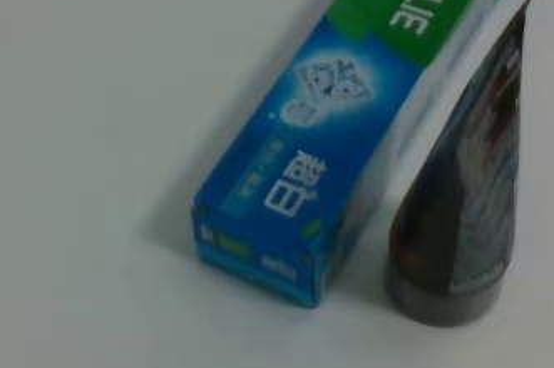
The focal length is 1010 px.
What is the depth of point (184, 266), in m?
0.439
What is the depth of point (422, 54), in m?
0.456
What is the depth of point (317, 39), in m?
0.464
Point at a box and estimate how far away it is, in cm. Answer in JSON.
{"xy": [292, 191], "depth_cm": 40.8}
